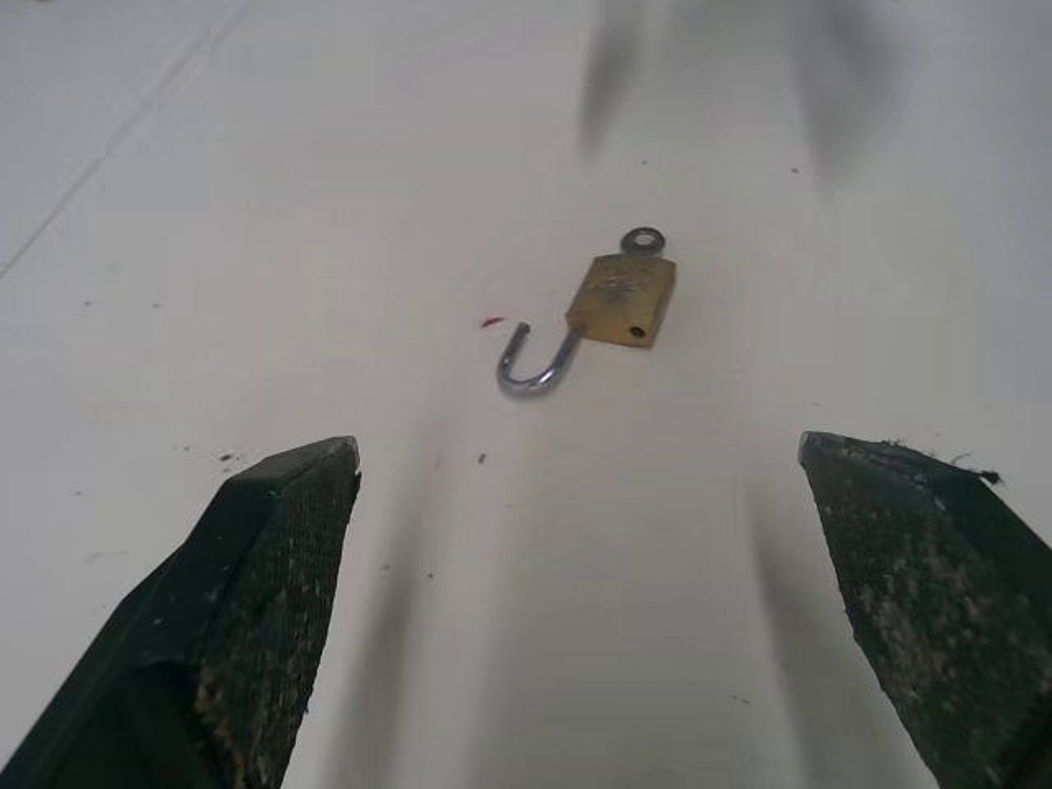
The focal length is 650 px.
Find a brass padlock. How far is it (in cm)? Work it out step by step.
Location: (622, 296)
Endpoints: (512, 396), (670, 262)
Span in the image = sqrt((670 - 512)**2 + (396 - 262)**2) = 207 px
True span ~ 5.5 cm
Depth = focal length * true span / span in the image = 650 * 5.5 / 207 = 17.3 cm
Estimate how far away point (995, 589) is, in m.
0.061
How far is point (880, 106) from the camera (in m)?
0.191
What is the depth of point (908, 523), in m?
0.074
